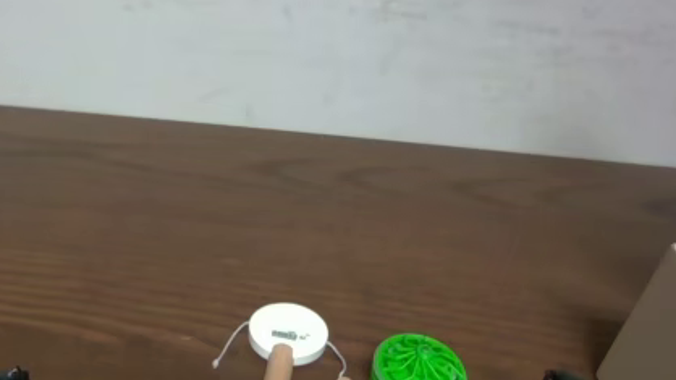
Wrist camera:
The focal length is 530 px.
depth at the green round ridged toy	11.5 inches
